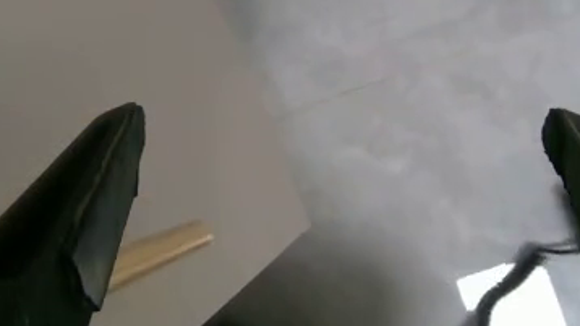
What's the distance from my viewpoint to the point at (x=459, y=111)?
approx. 28.8 inches

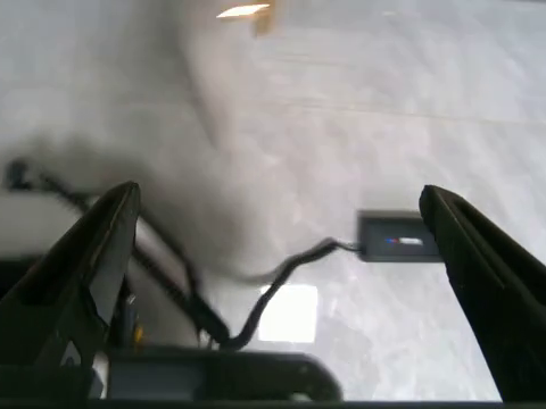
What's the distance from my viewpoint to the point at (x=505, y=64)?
approx. 33.9 inches

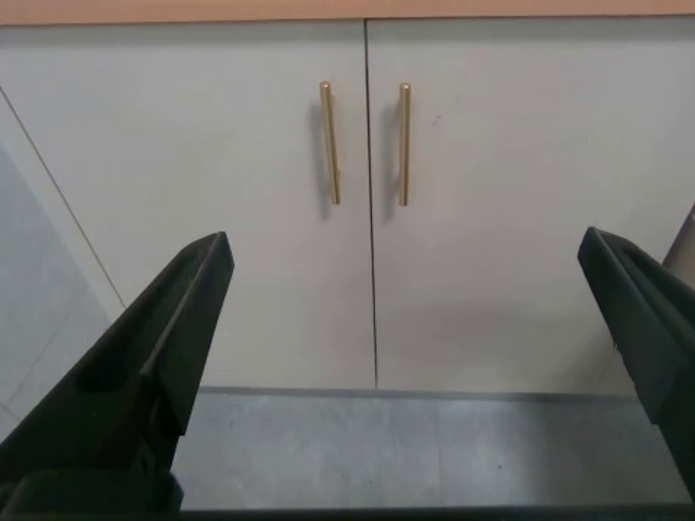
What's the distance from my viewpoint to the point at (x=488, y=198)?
approx. 22.4 inches

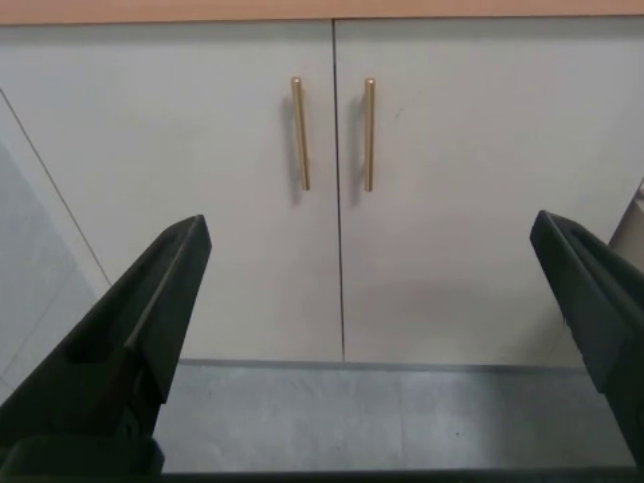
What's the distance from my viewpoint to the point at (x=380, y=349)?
approx. 32.7 inches

